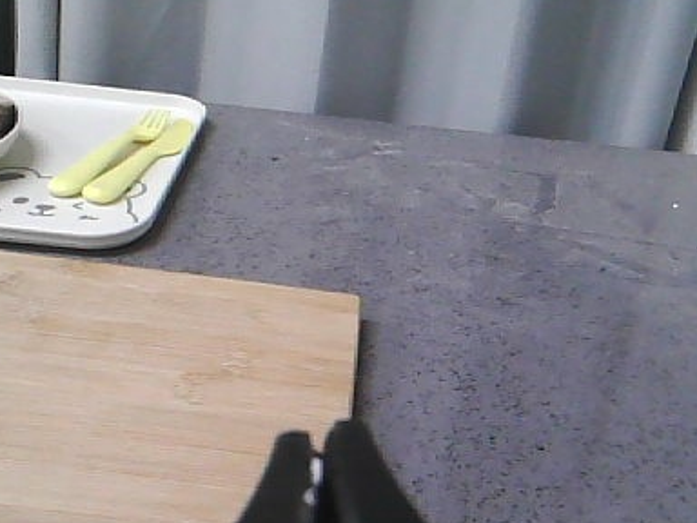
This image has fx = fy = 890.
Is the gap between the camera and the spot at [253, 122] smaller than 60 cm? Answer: No.
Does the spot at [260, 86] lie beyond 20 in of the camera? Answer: Yes.
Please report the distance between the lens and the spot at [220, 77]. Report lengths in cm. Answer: 79.4
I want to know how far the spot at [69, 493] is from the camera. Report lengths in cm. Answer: 31.2
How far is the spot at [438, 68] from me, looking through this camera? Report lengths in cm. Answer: 76.5
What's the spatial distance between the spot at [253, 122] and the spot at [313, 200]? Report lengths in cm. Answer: 15.7
